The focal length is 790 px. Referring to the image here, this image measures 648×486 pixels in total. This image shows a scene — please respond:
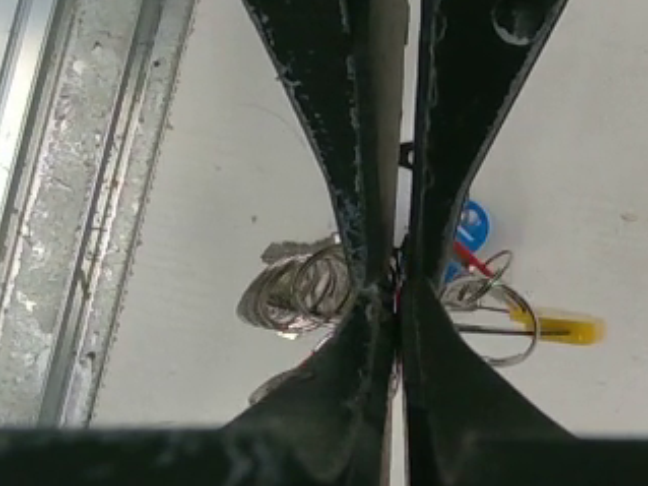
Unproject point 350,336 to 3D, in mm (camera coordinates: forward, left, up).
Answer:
(110, -4, -13)

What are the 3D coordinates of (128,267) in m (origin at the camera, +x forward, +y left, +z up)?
(0.309, 0.073, -0.009)

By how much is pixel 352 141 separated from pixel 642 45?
0.229 m

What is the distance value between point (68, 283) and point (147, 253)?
0.103 ft

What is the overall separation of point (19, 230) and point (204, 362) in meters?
0.085

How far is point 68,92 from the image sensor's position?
30.5 cm

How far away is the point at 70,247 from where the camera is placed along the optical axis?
1.013 ft

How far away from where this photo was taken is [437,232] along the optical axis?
0.143 metres

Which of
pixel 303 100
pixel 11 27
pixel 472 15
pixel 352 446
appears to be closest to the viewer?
pixel 352 446

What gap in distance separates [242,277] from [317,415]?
0.228 metres

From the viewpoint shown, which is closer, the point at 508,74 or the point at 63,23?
the point at 508,74

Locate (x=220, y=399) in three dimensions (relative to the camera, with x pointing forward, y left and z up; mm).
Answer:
(313, 39, -60)

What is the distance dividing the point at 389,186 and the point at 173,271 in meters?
0.177

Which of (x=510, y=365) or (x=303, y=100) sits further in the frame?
(x=510, y=365)

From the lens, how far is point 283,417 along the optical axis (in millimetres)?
84

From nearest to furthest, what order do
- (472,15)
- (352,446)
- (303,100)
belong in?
1. (352,446)
2. (472,15)
3. (303,100)

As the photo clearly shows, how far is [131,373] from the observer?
0.311 metres

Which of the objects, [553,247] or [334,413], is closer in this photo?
[334,413]

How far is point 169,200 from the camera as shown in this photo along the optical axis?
307 millimetres

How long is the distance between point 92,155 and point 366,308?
21.0cm

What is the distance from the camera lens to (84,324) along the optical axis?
311 millimetres

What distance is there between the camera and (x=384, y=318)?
120mm

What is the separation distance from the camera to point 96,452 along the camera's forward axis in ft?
0.117
